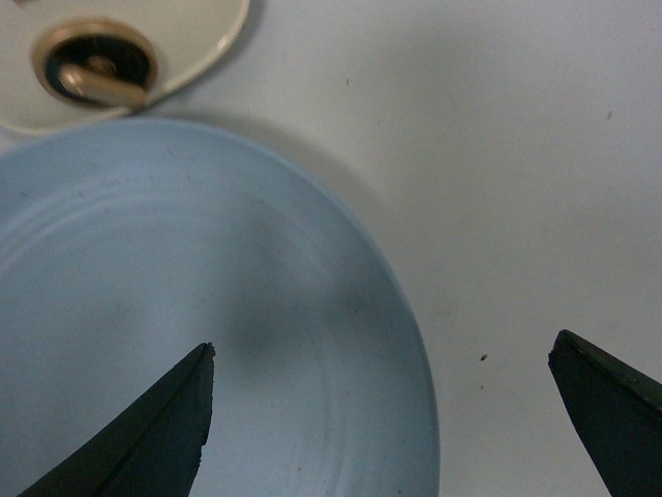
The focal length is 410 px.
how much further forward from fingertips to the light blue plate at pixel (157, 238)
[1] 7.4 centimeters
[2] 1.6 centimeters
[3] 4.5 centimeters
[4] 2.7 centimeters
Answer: 1
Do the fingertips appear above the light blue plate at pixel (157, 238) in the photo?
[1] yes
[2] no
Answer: 2
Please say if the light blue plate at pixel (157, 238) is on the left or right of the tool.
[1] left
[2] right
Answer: 1
